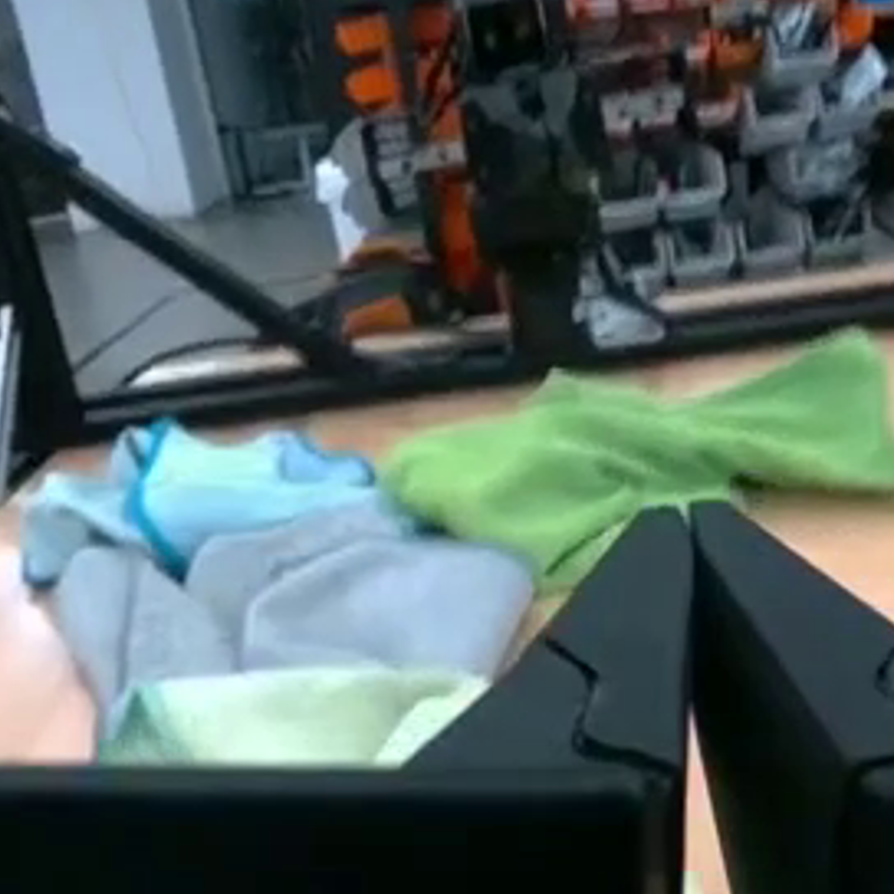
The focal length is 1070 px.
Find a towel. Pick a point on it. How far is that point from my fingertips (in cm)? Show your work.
Where the fingertips would meet: at (678, 547), depth ≈ 10.9 cm
Towel: at (530, 478), depth ≈ 52.1 cm
Forward = object depth − fingertip depth = 52.1 − 10.9 = 41.2 cm
Right of the fingertips ≈ -3.2 cm
Down from the fingertips ≈ 3.6 cm
Distance = √(forward² + right² + down²) = √(41.2² + (-3.2)² + 3.6²) = 41.5 cm
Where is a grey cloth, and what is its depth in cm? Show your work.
Position in the image: (327, 589)
Opposite edges: (61, 621), (530, 580)
Size in the image = √((530 − 61)² + (621 − 580)²) = 471 px
Physical size ≈ 21.4 cm
Distance from the camera = focal length × physical size ÷ size in the image = 1070 × 21.4 ÷ 471 = 48.6 cm
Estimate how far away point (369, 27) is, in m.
2.629
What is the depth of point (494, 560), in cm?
45.6
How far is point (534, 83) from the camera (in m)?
0.564
